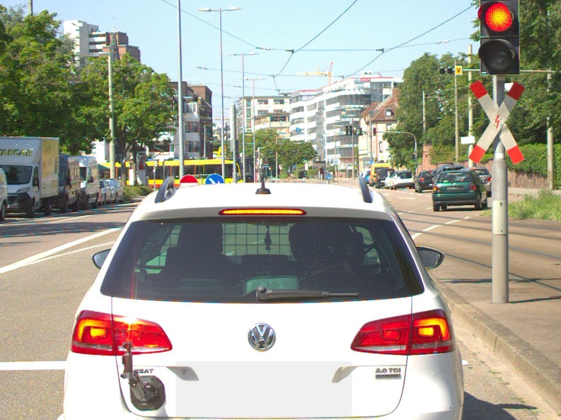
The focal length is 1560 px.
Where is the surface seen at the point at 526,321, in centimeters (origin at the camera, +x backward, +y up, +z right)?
(-1382, -99, 219)

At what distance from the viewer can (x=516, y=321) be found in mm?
13851

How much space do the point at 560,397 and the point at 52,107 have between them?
6817 centimetres

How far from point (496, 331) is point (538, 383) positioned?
7.92ft

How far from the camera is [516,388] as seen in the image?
35.5ft

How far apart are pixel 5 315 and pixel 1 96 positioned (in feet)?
171

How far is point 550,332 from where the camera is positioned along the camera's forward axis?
511 inches

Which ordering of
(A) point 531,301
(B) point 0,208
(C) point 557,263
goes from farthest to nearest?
1. (B) point 0,208
2. (C) point 557,263
3. (A) point 531,301

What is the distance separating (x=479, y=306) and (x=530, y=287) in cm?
264

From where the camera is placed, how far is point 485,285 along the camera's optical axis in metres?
17.8

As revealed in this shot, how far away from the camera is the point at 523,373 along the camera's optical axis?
1152cm

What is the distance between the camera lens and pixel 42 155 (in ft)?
199

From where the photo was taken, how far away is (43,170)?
202ft

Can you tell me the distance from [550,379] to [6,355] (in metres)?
4.71

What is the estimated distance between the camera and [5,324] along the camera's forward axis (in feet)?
50.4

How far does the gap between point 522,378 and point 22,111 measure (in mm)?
57627

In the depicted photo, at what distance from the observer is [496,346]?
42.9ft

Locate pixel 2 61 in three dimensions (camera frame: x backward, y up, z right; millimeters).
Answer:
(-58037, 5512, -10369)

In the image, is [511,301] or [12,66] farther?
[12,66]

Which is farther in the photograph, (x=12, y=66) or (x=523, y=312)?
(x=12, y=66)

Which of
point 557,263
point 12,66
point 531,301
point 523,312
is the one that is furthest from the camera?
point 12,66

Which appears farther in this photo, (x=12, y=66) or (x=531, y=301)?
(x=12, y=66)

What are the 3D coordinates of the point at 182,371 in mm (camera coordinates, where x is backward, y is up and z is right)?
(-6125, -631, -384)
